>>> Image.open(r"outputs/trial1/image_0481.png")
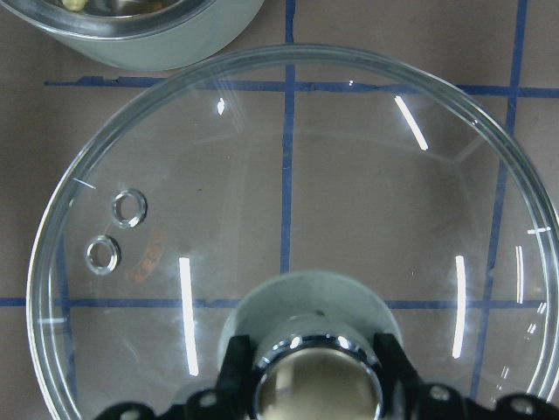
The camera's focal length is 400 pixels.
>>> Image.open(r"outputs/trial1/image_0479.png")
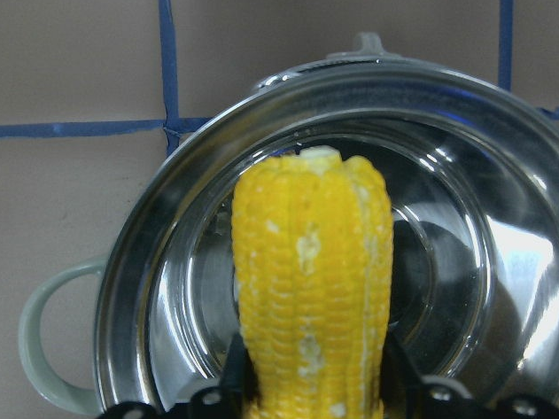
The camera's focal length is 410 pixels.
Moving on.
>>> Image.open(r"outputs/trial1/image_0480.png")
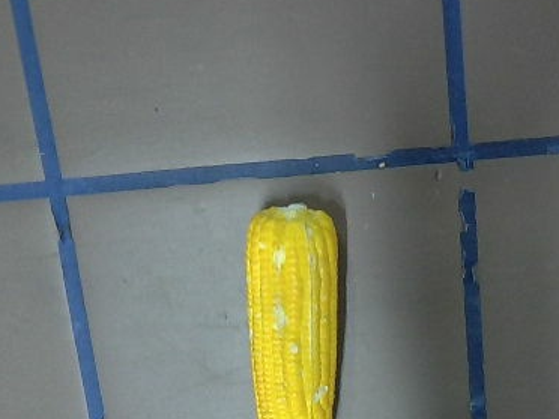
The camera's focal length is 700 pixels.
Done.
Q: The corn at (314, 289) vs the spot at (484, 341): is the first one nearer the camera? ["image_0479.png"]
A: Yes.
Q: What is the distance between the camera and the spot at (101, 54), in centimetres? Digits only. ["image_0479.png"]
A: 27.5
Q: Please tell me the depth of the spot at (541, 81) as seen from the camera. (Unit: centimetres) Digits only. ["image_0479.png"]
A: 29.5
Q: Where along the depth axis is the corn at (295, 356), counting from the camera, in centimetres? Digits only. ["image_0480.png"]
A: 39.0
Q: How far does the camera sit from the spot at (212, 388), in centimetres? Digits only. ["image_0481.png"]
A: 11.5
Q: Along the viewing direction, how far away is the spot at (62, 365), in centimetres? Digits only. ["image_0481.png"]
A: 19.2
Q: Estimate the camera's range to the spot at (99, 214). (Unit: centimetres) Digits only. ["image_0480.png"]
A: 42.8
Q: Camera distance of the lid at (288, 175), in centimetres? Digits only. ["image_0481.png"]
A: 43.4
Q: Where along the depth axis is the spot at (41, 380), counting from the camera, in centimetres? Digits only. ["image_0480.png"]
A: 45.0
